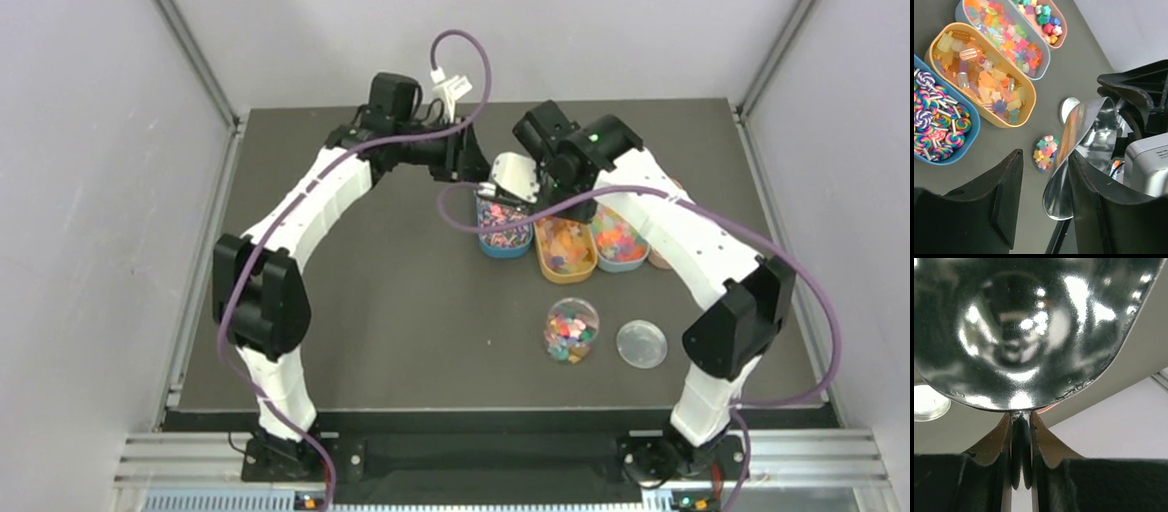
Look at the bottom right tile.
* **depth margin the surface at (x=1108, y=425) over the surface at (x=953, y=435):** 7 inches
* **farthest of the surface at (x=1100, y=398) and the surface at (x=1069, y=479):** the surface at (x=1100, y=398)
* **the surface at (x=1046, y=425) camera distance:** 23 inches
